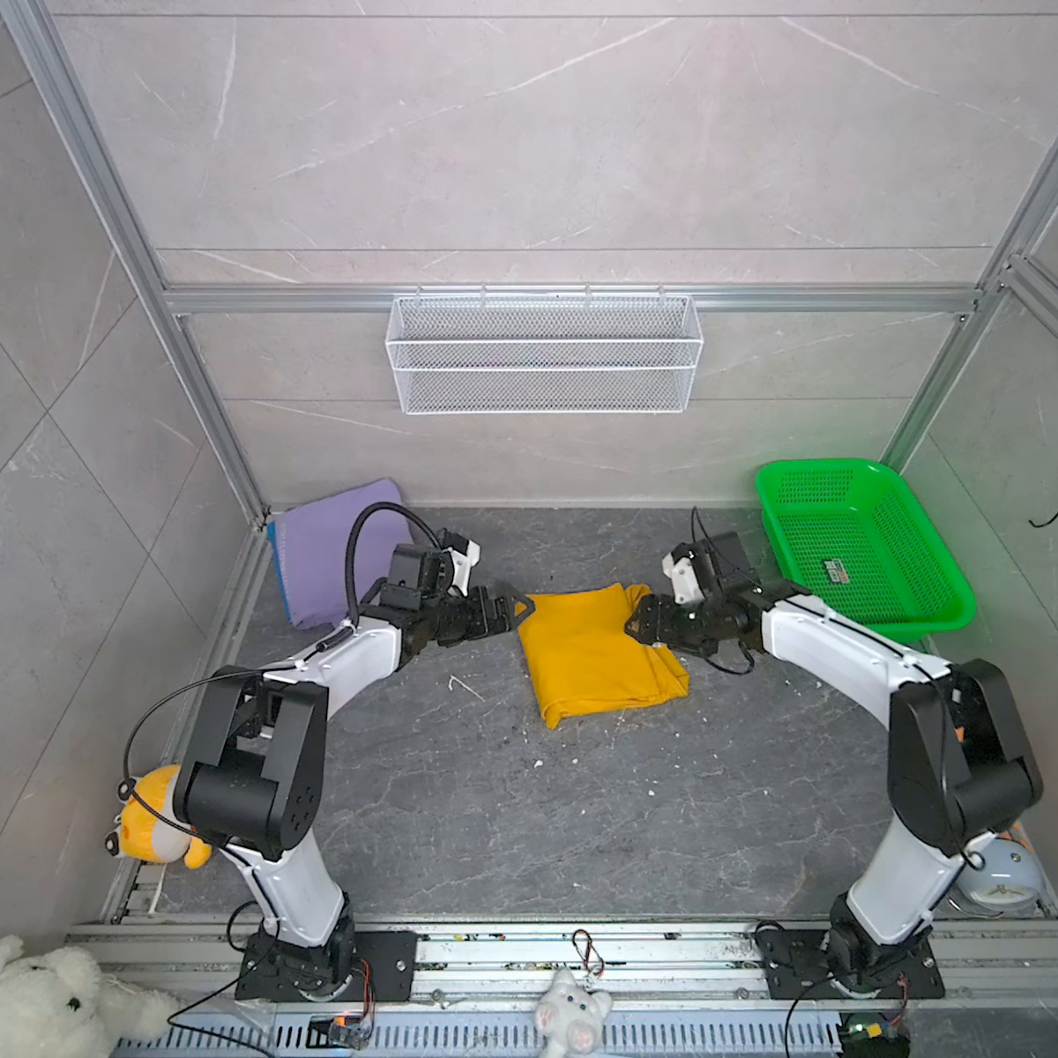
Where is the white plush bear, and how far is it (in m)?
(1, 999), 0.557 m
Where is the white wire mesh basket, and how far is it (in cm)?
(441, 361), 90.0 cm
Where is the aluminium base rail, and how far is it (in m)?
(458, 965), 0.762 m
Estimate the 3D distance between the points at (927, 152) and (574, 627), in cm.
78.2
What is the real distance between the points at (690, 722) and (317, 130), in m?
0.927
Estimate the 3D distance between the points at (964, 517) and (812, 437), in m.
0.272
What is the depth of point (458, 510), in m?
1.225
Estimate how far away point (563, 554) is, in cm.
116.8
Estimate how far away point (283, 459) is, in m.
1.166
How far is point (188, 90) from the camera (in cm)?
75.4
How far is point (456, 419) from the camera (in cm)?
111.2
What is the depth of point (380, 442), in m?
1.147
